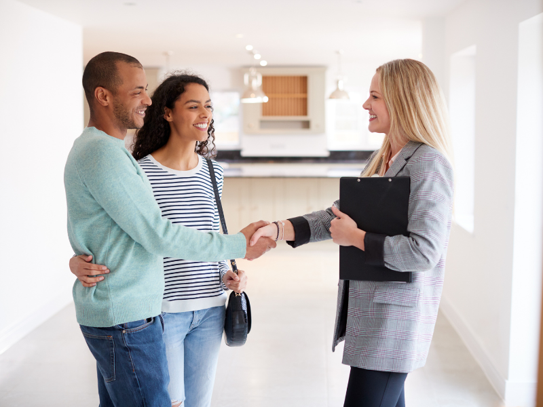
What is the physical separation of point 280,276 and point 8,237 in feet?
9.35

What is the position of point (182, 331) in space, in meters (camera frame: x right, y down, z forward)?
(-0.29, 0.41, 1.60)

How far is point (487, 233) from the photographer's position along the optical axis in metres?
3.19

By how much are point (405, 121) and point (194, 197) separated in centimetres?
72

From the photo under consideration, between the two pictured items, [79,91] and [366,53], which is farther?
[366,53]

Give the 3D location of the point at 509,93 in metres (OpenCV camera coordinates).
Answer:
(1.33, -0.61, 2.78)

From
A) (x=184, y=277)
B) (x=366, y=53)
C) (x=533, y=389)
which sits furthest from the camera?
(x=366, y=53)

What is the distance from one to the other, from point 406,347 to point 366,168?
639mm

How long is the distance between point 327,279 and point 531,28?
133 inches

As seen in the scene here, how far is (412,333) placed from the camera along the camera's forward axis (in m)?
1.42

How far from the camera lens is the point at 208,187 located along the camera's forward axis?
1735 mm

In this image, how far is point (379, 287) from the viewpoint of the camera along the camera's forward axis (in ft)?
4.69

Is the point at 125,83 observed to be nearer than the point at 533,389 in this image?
Yes

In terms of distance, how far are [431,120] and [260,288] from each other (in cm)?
386

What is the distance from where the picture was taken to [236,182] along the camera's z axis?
23.0 ft

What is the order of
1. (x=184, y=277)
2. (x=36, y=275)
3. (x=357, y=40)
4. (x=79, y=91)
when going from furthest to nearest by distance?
1. (x=357, y=40)
2. (x=79, y=91)
3. (x=36, y=275)
4. (x=184, y=277)

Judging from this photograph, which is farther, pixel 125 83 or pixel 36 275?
pixel 36 275

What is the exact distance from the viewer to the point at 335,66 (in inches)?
348

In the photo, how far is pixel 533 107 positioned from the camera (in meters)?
2.64

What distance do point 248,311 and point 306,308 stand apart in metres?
2.75

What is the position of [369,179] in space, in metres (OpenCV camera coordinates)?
(0.27, -0.07, 1.38)

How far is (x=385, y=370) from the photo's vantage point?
142 cm

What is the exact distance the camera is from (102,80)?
4.40ft
